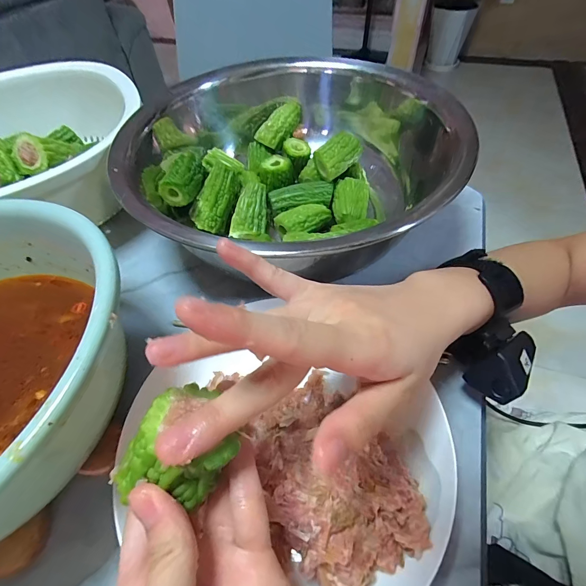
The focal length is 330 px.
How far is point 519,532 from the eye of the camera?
328 mm

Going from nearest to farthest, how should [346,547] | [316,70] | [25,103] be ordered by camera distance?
[346,547], [316,70], [25,103]

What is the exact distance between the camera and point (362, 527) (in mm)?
174

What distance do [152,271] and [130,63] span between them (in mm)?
1947

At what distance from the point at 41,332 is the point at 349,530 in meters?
0.254

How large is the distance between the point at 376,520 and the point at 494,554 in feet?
0.843

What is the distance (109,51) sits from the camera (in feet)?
5.220

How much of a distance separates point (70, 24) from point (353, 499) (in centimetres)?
200.7

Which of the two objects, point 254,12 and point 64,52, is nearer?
point 254,12

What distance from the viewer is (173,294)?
0.327m

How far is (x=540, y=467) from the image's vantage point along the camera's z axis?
14.01 inches

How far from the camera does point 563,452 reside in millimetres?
350

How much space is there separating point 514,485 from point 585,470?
7.2cm

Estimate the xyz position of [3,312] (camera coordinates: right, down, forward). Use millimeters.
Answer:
(-233, 16, 267)

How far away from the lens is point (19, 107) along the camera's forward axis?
47.4 cm

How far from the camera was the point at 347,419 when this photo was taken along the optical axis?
0.445ft

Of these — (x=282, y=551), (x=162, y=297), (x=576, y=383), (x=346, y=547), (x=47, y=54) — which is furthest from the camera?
(x=47, y=54)

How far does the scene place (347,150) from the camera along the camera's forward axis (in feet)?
1.154

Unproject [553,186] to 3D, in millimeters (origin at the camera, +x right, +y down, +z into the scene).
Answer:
(1205, -493, 1536)

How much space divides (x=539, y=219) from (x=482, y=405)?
5.401ft

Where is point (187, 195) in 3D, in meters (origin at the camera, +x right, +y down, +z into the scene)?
(-0.106, -0.098, 0.333)

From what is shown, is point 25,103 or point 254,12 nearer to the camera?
point 25,103

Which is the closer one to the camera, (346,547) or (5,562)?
(346,547)
